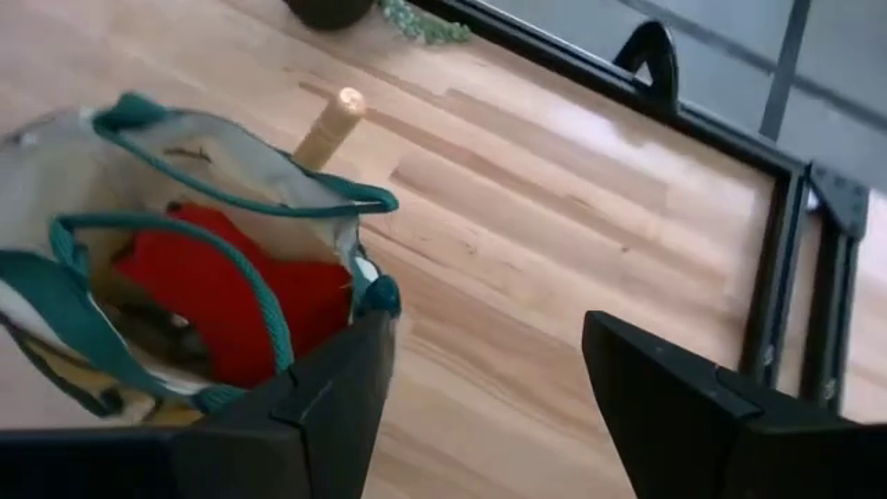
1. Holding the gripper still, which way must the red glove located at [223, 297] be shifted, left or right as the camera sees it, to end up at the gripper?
right
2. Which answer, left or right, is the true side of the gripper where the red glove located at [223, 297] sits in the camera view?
left
